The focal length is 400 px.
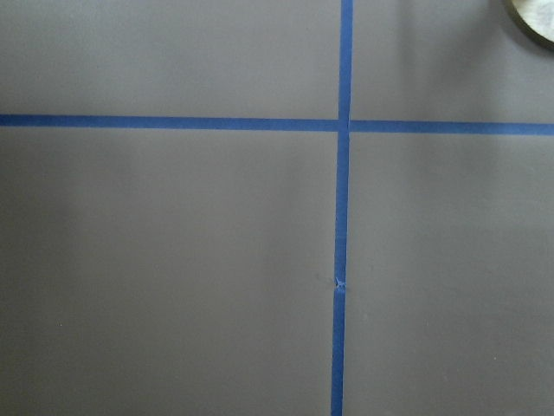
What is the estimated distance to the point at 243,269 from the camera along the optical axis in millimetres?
337

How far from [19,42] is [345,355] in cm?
37.5

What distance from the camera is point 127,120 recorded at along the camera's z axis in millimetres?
332

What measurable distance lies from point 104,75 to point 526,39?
347mm

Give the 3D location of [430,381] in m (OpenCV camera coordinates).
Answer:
(0.130, 0.145, 0.340)

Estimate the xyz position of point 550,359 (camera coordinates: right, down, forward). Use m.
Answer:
(0.231, 0.126, 0.339)

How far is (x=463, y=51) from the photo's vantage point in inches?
12.89

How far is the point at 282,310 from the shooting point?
33.9 centimetres

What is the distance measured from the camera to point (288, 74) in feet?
1.08

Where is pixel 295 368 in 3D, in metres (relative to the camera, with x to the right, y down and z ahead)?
(0.015, 0.134, 0.341)

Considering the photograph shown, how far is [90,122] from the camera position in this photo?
0.33 m

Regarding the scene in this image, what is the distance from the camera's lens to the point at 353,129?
0.33 meters

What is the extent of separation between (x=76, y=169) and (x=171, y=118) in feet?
0.30

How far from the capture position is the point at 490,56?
32.7 cm

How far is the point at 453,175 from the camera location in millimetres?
332

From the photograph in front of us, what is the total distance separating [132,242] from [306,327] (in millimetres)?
162

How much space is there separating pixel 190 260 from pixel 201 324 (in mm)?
55
